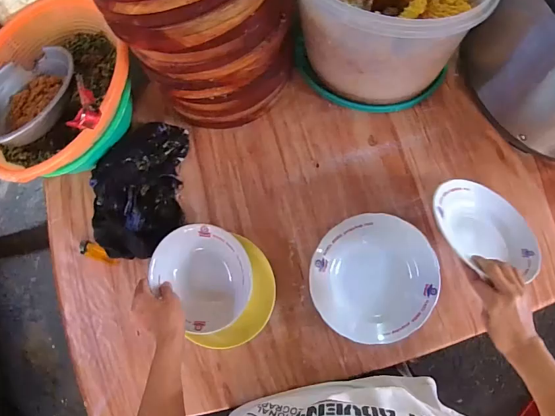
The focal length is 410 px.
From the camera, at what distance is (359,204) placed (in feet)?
2.152

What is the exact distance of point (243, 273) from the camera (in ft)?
1.964

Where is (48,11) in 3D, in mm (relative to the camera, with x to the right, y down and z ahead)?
(-483, -394, 665)

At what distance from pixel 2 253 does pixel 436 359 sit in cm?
194.2

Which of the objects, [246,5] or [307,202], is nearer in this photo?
[246,5]

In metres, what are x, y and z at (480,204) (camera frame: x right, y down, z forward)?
(0.317, -0.005, 0.581)

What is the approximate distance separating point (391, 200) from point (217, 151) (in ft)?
1.016

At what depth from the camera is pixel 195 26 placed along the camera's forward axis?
421 millimetres

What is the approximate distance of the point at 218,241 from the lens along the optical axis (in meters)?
0.611

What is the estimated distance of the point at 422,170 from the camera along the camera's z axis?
0.657m

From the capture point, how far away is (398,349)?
0.604 metres

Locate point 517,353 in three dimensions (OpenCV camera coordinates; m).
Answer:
(0.297, 0.187, 0.423)

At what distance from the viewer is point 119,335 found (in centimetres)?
64.7

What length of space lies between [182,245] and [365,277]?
28.2cm

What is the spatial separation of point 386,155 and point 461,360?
3.278ft

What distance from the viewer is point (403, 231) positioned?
0.614 meters

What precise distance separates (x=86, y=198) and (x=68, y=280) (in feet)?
0.509

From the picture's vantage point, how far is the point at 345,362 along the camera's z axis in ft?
1.972

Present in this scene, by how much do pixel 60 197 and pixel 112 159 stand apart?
16.9 cm

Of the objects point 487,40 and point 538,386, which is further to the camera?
point 487,40
